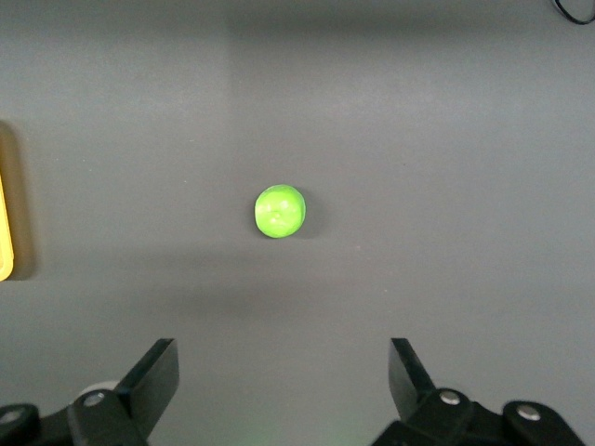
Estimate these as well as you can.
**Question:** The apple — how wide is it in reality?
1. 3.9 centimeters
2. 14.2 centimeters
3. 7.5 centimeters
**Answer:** 3.

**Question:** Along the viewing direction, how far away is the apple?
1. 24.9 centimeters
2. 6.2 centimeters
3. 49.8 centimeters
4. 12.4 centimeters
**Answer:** 3.

